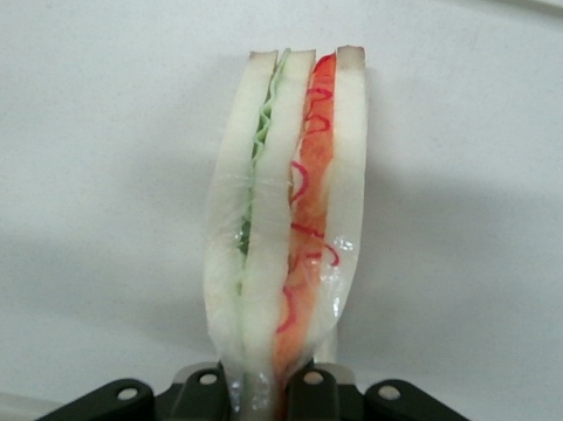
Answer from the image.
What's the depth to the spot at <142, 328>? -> Approximately 23.7 cm
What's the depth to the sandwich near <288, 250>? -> Approximately 13.0 cm
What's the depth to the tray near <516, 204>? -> Approximately 20.9 cm
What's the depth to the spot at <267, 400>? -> Approximately 12.0 cm
